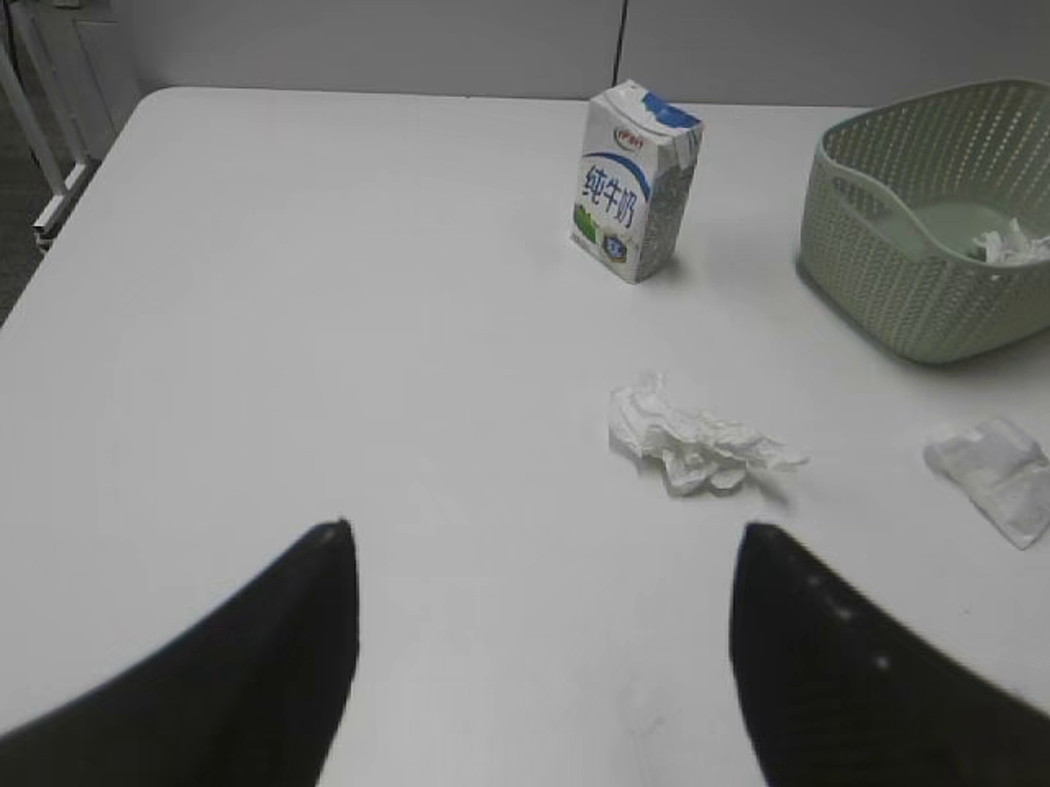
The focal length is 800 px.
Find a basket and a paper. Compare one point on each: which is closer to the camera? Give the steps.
Basket: at (916, 176), depth ≈ 57.4 cm
Paper: at (709, 451), depth ≈ 39.1 cm
Compare the depths: 39.1 < 57.4
Answer: paper
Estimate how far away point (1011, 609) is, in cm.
36.6
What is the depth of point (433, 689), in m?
0.330
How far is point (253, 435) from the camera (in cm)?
41.6
